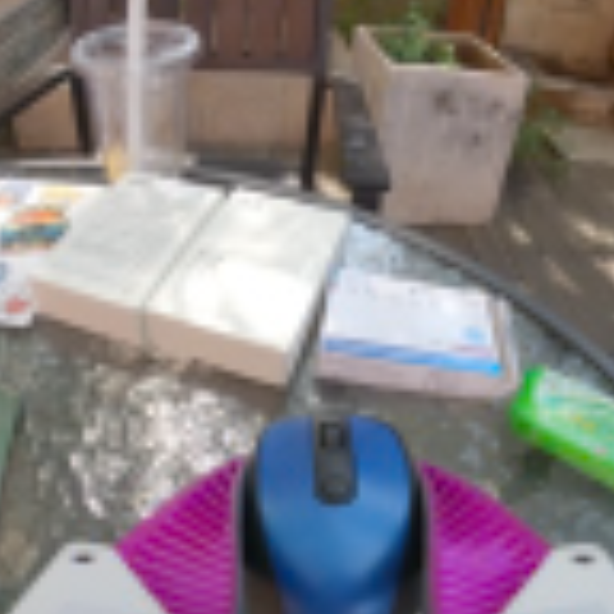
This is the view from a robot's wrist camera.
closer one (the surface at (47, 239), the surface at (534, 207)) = The surface at (47, 239).
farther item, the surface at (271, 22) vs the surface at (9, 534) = The surface at (271, 22).
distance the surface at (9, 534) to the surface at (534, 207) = 194.5 centimeters.
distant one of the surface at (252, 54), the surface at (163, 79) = The surface at (252, 54).
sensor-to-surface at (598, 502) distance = 23.6 centimeters.
